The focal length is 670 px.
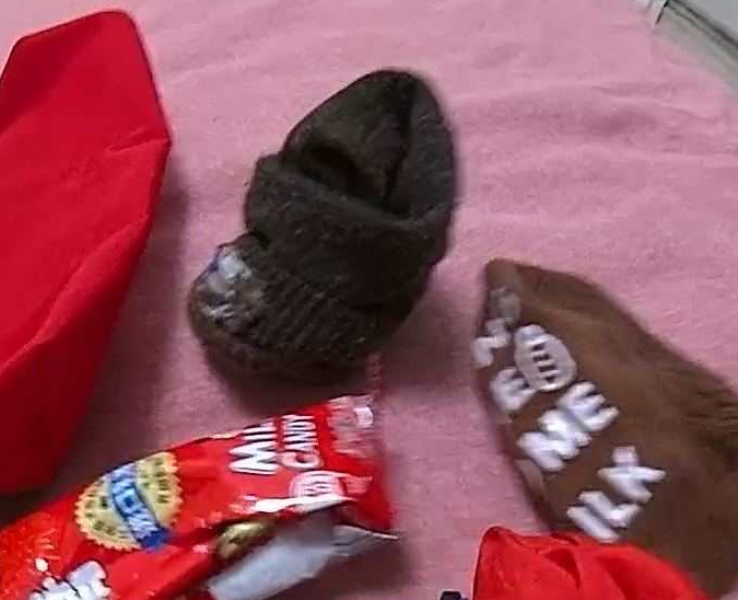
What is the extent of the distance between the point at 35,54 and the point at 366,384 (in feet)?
0.638

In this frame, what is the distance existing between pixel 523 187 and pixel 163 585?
183mm

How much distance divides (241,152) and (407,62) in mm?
106

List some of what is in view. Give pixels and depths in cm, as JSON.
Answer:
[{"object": "pink bed", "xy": [432, 43], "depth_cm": 33.4}, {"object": "red candy wrapper", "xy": [180, 546], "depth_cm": 11.6}, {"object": "dark knit hat", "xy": [344, 240], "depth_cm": 14.2}, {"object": "red pouch", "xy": [27, 240], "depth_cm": 18.8}, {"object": "brown knit hat", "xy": [618, 437], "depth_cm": 13.2}]

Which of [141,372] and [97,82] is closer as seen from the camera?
[141,372]

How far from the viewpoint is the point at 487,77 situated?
30.7 centimetres

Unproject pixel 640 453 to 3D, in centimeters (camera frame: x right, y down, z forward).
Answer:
(5.7, 3.2, 13.0)

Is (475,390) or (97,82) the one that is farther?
(97,82)

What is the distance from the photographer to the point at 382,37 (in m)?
0.337

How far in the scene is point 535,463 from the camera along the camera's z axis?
13.6 centimetres

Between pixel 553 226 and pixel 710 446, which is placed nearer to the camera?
pixel 710 446

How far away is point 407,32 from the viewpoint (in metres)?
0.344

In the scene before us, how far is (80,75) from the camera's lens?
9.10 inches

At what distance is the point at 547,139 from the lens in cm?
26.9

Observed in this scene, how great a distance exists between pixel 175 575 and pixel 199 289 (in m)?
0.068

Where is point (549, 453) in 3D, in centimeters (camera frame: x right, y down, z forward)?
(3.8, 3.2, 13.4)

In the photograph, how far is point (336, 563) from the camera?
123 millimetres

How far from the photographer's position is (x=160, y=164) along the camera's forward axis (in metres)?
0.198
